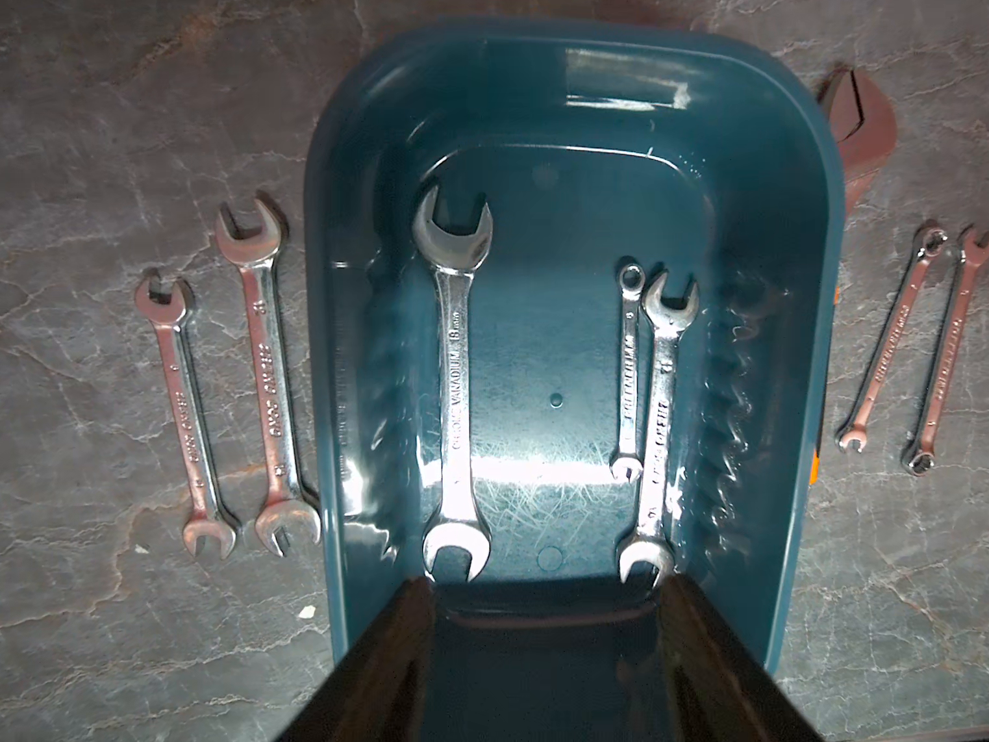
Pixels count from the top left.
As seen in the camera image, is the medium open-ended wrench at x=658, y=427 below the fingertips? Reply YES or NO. NO.
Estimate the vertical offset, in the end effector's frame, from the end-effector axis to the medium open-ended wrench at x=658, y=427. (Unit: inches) Move the gripper 1.5in down.
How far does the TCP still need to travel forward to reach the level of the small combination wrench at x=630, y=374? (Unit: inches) That'd be 4.6in.
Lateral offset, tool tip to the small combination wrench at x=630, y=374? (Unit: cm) About 3.9cm to the right.
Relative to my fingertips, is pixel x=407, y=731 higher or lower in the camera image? Pixel x=407, y=731 is lower in the camera image.
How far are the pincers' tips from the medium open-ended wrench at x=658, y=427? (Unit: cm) The medium open-ended wrench at x=658, y=427 is 12.9cm away.
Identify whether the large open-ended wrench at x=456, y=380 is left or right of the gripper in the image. Hmm, left.
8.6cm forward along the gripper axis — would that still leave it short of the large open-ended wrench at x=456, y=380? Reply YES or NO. YES
